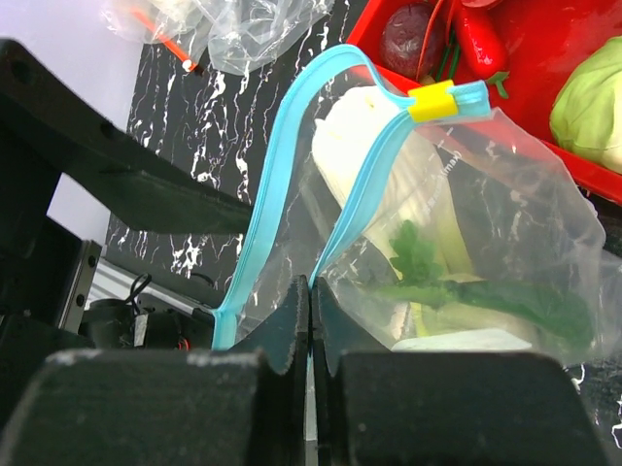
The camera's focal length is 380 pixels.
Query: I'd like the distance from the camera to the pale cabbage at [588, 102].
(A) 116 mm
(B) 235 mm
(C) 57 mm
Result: (B) 235 mm
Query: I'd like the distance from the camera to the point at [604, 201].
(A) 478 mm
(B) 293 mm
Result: (B) 293 mm
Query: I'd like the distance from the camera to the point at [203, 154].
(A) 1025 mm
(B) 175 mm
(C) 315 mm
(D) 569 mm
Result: (D) 569 mm
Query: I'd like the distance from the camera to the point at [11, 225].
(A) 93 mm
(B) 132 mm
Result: (B) 132 mm
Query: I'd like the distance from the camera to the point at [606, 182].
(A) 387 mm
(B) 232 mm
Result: (B) 232 mm
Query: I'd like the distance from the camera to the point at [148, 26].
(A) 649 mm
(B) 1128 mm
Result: (A) 649 mm
